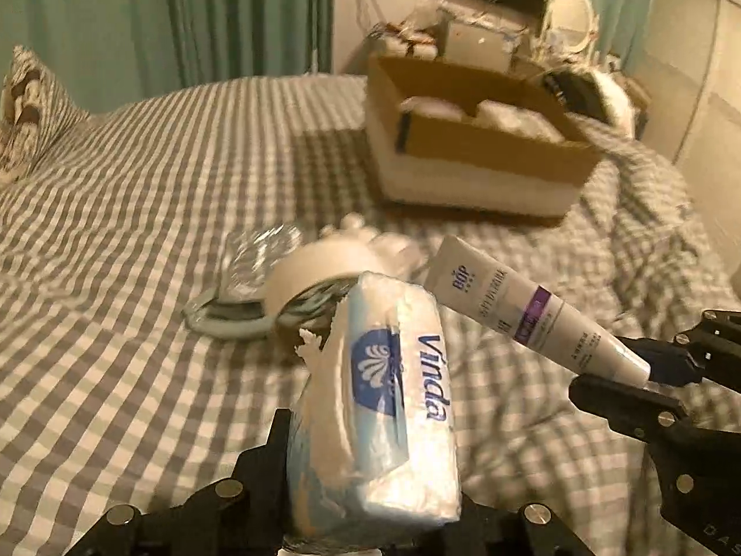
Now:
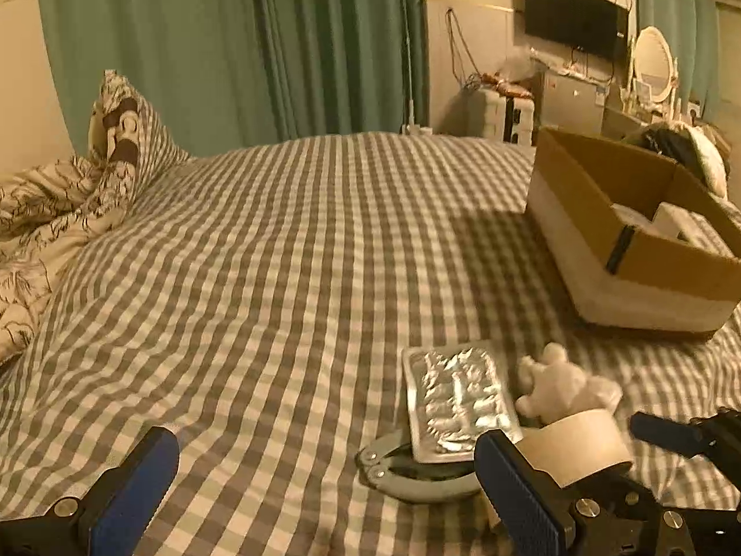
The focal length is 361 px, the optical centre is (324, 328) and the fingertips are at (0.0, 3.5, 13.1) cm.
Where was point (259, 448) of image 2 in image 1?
[108, 303]
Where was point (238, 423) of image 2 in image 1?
[96, 290]
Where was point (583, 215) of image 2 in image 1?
[384, 110]
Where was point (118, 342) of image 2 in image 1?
[18, 252]
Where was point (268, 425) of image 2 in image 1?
[116, 289]
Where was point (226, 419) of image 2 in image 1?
[89, 290]
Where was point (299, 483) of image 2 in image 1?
[134, 325]
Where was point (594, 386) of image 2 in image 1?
[379, 240]
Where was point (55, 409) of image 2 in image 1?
out of view
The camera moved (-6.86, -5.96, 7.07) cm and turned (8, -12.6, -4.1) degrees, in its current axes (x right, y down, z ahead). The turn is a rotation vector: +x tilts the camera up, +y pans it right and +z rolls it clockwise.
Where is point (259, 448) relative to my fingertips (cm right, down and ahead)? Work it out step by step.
In image 1: (108, 303)
Lens distortion: too large to triangulate
Depth by eye ~ 19.0 cm
Right of the camera ~ -3.6 cm
Down from the camera ~ 6.6 cm
Offset = (right, down, depth) - fingertips = (-3.6, 6.6, 19.0) - (0.0, 3.5, 13.1) = (-3.6, 3.1, 5.9) cm
If I closed now, would that point be between the fingertips? no
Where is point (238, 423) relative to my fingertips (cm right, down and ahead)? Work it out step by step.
In image 1: (96, 290)
Lens distortion: too large to triangulate
Depth by eye ~ 20.2 cm
Right of the camera ~ -5.0 cm
Down from the camera ~ 5.5 cm
Offset = (right, down, depth) - fingertips = (-5.0, 5.5, 20.2) - (0.0, 3.5, 13.1) = (-5.0, 2.0, 7.1) cm
If I closed now, would that point be between the fingertips? no
